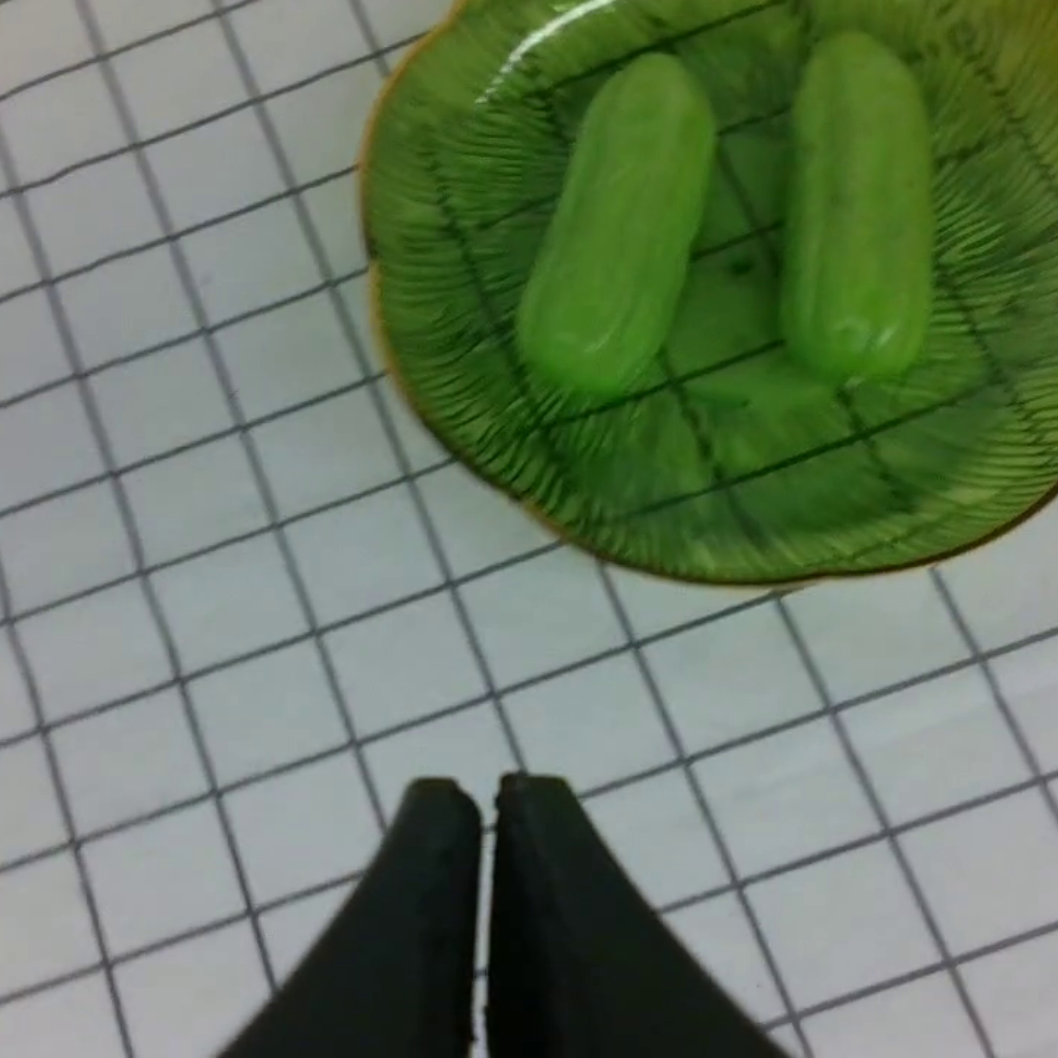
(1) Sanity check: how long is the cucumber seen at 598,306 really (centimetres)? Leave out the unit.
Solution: 11.5
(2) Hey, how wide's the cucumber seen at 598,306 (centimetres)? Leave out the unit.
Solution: 4.5
